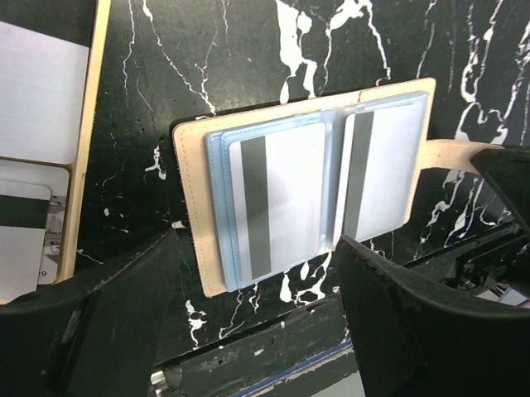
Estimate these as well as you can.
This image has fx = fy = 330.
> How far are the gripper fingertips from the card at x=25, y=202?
0.092m
